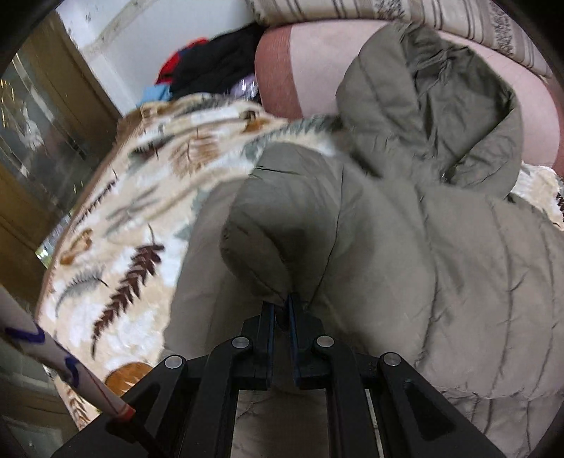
Point (x=235, y=91) lies at roughly 41.1 centimeters from the camera.
As the crow flies, point (x=257, y=272) to point (x=235, y=91) is 48.5 centimeters.
The camera is separated from point (x=257, y=272) by 11.2 centimeters.
In this photo, of point (x=359, y=233) and point (x=312, y=374), the more distant one is point (x=359, y=233).
The distance from the camera to point (x=268, y=342) is 8.0 centimeters.
From the lens, point (x=368, y=304) is about 12.1 centimeters away.
The camera's distance to point (x=336, y=282) comes out to 13.3 centimeters.
Point (x=336, y=282) and point (x=268, y=342) are 6.9 centimeters apart.
